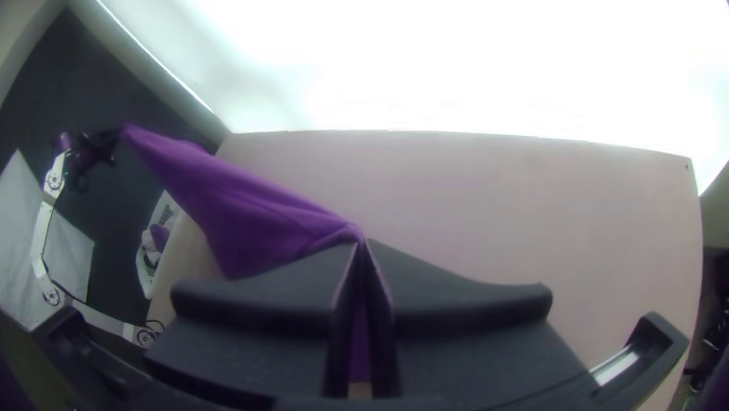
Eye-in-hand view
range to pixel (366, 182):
44.5cm
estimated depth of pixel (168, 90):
97.7cm
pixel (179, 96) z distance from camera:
98.1cm
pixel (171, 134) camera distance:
137.4cm
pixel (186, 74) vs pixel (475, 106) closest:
pixel (475, 106)
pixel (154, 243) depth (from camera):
77.0cm
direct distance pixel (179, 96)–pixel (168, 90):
10.5cm
